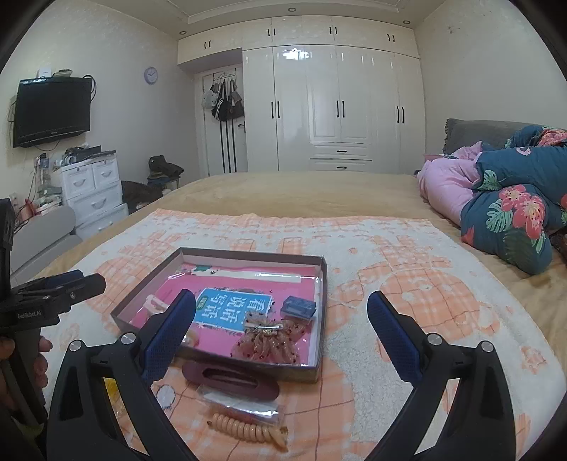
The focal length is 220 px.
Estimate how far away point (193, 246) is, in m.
0.509
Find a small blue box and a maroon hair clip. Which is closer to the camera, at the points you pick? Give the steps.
Small blue box: pixel (298, 306), depth ≈ 28.0 cm
Maroon hair clip: pixel (230, 379), depth ≈ 19.0 cm
Comparison: 19.0 < 28.0
Closer to the camera: maroon hair clip
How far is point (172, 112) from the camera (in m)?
2.340
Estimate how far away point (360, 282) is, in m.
0.356
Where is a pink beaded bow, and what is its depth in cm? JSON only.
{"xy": [271, 340], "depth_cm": 23.1}
